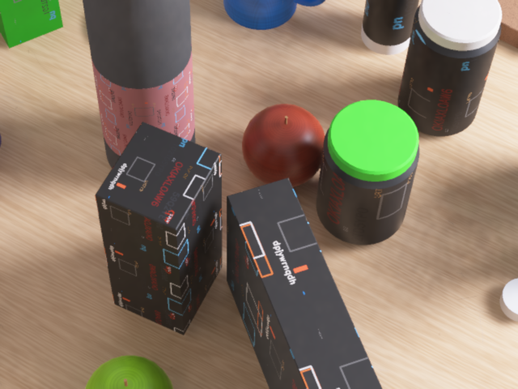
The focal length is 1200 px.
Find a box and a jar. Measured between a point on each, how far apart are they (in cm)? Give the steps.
Box: pixel (162, 226), depth ≈ 91.8 cm
Jar: pixel (448, 63), depth ≈ 108.9 cm
Gap across the image ≈ 28.5 cm
Depth gap = 108.9 - 91.8 = 17.1 cm
Total distance = √(gap across the image² + depth gap²) = √(28.5² + 17.1²) = 33.2 cm
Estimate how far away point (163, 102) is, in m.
1.047
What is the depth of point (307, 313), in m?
0.922
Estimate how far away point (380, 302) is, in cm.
109.4
